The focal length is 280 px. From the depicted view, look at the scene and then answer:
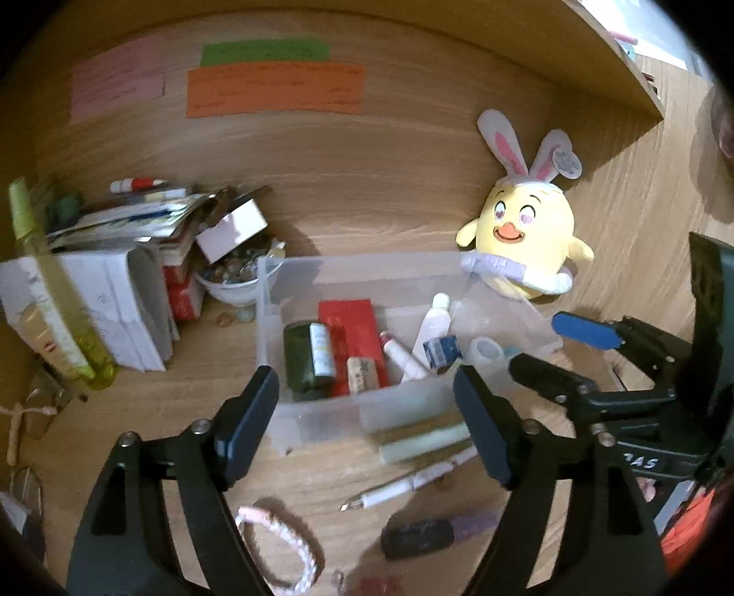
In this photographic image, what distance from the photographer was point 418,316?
1.103ft

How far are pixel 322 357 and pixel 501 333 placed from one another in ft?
0.682

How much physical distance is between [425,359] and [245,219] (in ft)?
0.742

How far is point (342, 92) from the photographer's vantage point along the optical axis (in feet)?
0.869

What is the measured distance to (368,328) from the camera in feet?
0.904

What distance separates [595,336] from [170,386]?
36.3 centimetres

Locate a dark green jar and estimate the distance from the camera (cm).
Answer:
(303, 357), 20.8 cm

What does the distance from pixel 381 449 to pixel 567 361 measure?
27.7cm

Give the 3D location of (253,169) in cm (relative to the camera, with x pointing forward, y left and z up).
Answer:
(29.1, 13.5, 15.0)

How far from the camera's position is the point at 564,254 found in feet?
1.023

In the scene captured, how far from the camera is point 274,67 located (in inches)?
8.70

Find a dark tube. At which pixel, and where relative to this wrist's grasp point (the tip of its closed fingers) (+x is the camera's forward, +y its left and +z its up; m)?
(422,534), offset (-0.002, -0.036, -0.116)

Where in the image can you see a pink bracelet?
[284,545]

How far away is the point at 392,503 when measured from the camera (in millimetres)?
166

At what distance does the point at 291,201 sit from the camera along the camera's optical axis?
0.333m

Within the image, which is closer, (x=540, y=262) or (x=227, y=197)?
(x=227, y=197)

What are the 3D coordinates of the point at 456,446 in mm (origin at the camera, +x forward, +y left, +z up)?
(207, -77, -128)

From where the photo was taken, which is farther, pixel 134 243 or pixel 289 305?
pixel 289 305

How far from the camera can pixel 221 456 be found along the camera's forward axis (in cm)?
6.4

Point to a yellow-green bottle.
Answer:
(55, 293)

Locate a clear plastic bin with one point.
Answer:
[367, 408]

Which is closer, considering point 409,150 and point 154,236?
point 154,236

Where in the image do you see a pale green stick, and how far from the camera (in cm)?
(422, 442), 19.8 cm
